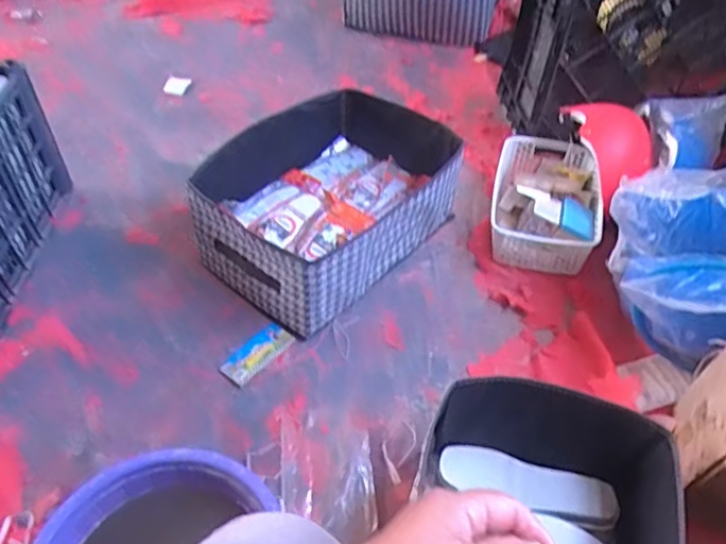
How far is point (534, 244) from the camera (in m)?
1.168
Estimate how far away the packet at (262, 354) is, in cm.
101.1
